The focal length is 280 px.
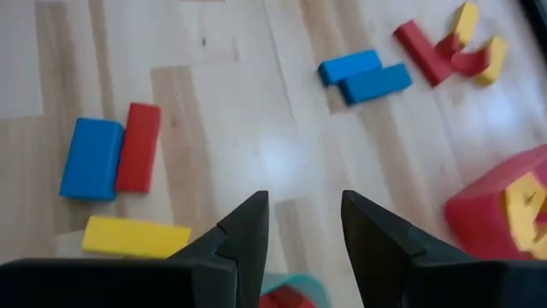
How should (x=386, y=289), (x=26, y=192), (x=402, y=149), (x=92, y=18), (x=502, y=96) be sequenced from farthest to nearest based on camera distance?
1. (x=502, y=96)
2. (x=402, y=149)
3. (x=92, y=18)
4. (x=26, y=192)
5. (x=386, y=289)

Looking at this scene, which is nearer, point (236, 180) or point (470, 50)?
point (236, 180)

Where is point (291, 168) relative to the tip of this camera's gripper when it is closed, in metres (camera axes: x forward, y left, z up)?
(0.171, -0.002, 0.005)

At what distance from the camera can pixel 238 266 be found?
61mm

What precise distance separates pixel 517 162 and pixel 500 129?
7.1 centimetres

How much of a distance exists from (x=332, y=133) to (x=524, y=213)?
20.3cm

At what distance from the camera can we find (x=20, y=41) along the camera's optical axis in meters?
0.237

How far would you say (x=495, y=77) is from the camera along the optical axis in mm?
375

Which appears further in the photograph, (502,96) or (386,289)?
(502,96)

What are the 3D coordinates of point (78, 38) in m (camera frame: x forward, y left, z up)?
(0.251, 0.183, 0.106)

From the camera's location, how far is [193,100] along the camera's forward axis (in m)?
0.268

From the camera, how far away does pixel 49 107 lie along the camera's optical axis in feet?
0.761

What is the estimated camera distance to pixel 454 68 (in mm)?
372

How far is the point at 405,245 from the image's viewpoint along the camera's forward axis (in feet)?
0.209

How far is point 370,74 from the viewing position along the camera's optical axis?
0.319 metres

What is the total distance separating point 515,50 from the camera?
0.427 metres

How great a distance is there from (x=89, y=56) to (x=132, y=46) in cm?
3.7

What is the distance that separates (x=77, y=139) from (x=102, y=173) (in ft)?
0.104

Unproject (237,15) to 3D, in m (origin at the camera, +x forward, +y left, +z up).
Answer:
(0.304, 0.045, 0.153)

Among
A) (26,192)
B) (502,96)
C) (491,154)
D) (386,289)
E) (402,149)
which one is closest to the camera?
(386,289)

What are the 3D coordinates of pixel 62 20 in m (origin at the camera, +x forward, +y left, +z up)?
(0.251, 0.197, 0.122)

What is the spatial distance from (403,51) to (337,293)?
11.94 inches

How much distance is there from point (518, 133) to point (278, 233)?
0.373 meters

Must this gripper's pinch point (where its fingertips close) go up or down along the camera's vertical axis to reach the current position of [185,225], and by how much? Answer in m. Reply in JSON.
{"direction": "down", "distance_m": 0.042}

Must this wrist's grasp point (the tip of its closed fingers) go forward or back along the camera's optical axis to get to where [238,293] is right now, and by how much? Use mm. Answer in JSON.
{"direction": "back", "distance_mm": 46}

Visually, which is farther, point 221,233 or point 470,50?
point 470,50

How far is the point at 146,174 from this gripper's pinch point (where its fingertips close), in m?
0.168
